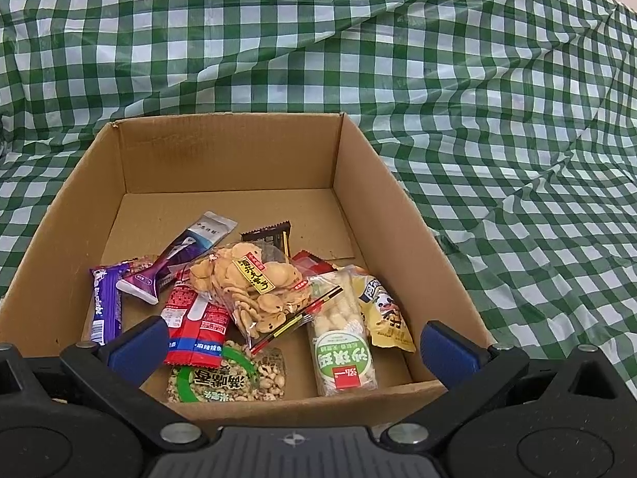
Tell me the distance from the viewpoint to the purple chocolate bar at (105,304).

28.2 centimeters.

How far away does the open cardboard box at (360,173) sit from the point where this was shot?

39.0 centimeters.

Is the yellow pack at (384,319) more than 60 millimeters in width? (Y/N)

N.

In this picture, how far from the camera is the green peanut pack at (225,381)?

24.2 centimeters.

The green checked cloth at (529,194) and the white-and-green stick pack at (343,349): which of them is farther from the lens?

The green checked cloth.

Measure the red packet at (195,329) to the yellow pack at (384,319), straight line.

14.0 centimeters.

